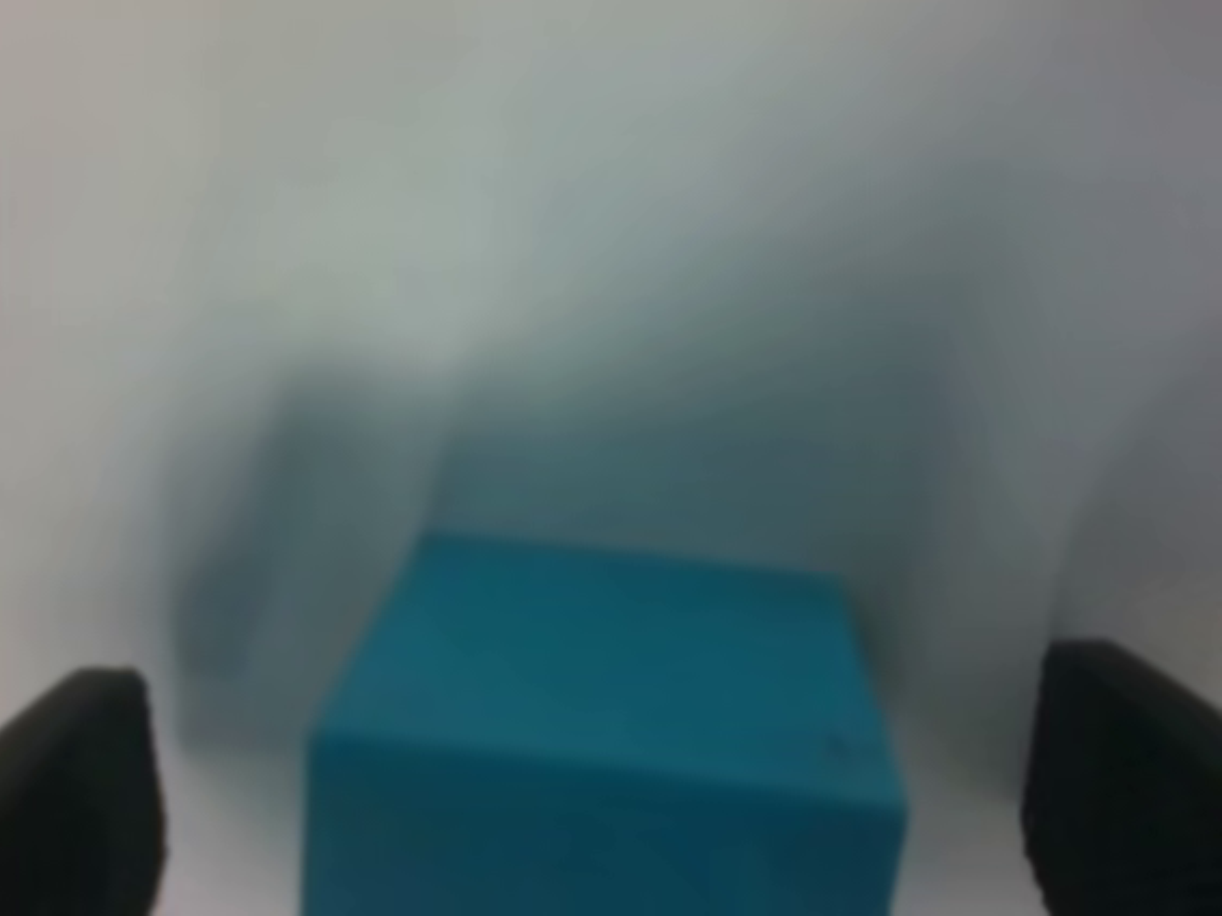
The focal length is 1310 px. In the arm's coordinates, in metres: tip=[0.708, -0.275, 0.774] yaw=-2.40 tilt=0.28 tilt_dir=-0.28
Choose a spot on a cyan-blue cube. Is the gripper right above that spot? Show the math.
Cyan-blue cube: pixel (608, 731)
Spot straight below the gripper: (563, 727)
Offset right in the image ≈ 0.006 m
Offset up in the image ≈ 0.012 m
Image right, in the arm's axes = (cos(yaw), sin(yaw)) = (cos(-2.40), sin(-2.40)) = (-0.737, -0.675)
Image up, in the arm's axes = (-sin(yaw), cos(yaw)) = (0.675, -0.737)
Move = offset right × image right + offset up × image up = 0.006 × (-0.737, -0.675) + 0.012 × (0.675, -0.737) = (0.004, -0.013) m
New position = tip + move = (0.708, -0.275) + (0.004, -0.013) = (0.712, -0.288) m
Distance to move = √(0.004² + (-0.013)²) = 0.014 m
Lined up (within 0.02 m)? 0.014 < 0.02, so yes
